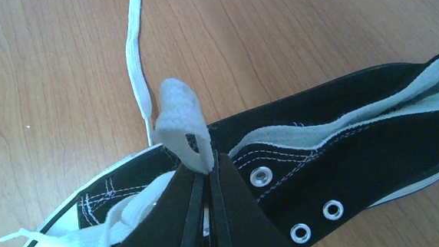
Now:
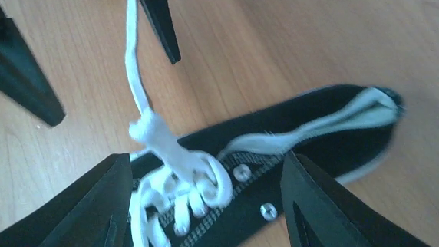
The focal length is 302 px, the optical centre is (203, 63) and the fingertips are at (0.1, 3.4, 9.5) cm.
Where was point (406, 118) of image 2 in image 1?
out of view
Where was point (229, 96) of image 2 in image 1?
[245, 85]
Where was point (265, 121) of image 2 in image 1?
[291, 111]
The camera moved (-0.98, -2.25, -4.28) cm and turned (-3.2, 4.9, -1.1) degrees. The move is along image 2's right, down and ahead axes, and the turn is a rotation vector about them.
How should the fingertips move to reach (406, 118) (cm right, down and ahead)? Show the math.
Match in image 1: out of view, so can't triangulate
Estimated depth ≈ 22.2 cm
Right of the camera ≈ 15.2 cm
Down from the camera ≈ 4.1 cm
From the fingertips = (right, down, depth) - fingertips = (15.2, 4.1, 22.2) - (0.1, 3.4, 9.5) = (15.1, 0.7, 12.7) cm
Is that point where the fingertips would close? no
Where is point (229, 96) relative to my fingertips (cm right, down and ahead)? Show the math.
Match in image 1: (245, 85)
Lens distortion: small
With the camera's turn undone = (245, 85) rotated by (3.2, -4.9, 1.1) degrees = (219, 69)
Parallax in y = 69 - 96 = -27 px
Pixels from centre = 69 - 63 = 6 px
Depth = (focal length × move down - pixels from centre × move ahead) / parallax = (302 × (-2.25) - 6 × (-4.28)) / (-27) = (-679.5 - (-25.68)) / (-27) = -653.82 / (-27) = 24.2 cm
Right of the camera = (x - centre x) × depth / focal length = (229 - 203) × 24.2 / 302 = 2.1 cm
Down from the camera = (y - centre y) × depth / focal length = (96 - 63) × 24.2 / 302 = 2.6 cm
From the fingertips = (right, down, depth) - fingertips = (2.1, 2.6, 24.2) - (0.1, 3.4, 9.5) = (2.0, -0.8, 14.7) cm
Is that point where the fingertips would close? no
